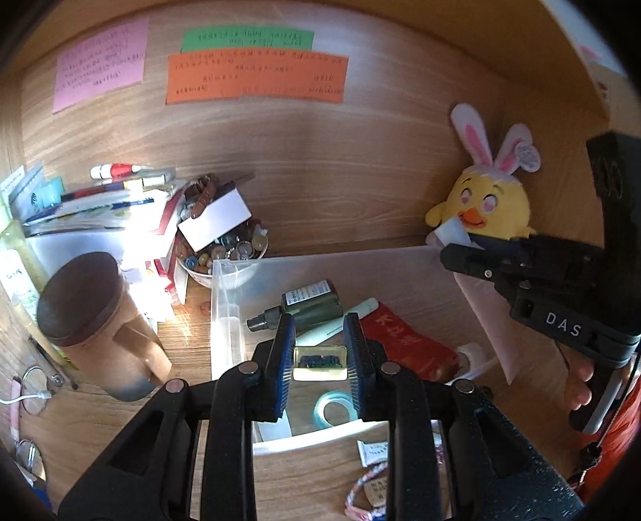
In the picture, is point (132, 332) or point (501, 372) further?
point (501, 372)

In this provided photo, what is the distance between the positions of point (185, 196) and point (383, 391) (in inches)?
10.51

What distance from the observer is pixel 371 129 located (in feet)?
0.953

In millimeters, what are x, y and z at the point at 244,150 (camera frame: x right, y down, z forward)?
(-91, -130, 263)

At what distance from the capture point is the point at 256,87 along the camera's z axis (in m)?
0.219

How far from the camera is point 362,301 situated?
290 millimetres

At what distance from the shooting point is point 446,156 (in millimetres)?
346

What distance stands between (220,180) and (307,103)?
0.462 ft

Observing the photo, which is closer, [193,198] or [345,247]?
[193,198]

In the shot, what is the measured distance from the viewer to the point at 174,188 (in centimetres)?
18.9

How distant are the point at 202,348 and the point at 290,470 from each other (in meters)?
0.145

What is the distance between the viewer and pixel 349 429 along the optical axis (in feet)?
0.380

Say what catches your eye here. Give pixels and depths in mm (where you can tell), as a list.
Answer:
- white tube (341, 323)
- red packet (405, 347): 228 mm
- tape roll (335, 409): 188 mm
- translucent bin (224, 297)
- dark green bottle (309, 307): 222 mm
- pink tube (487, 317): 148 mm

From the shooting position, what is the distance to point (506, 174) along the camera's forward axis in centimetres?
28.4

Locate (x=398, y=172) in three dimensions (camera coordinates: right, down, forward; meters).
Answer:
(0.117, -0.132, 0.344)

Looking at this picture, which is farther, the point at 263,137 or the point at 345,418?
the point at 263,137

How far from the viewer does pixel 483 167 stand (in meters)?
0.305

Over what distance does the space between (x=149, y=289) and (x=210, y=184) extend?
12.0cm
